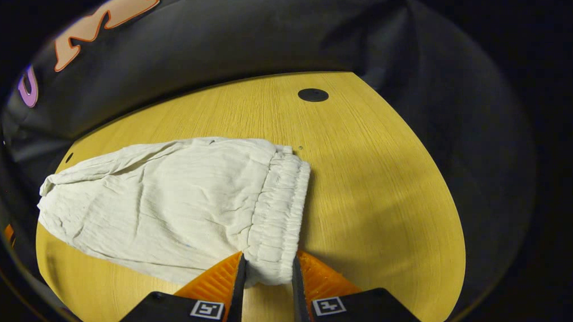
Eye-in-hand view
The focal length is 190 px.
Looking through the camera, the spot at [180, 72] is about 315 mm away.
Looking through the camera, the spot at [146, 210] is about 146 mm away.
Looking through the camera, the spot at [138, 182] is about 170 mm away.
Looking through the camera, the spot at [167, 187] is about 165 mm away.
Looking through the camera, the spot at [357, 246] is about 134 mm away.
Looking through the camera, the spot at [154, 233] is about 130 mm away.
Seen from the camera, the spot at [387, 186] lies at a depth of 172 mm.
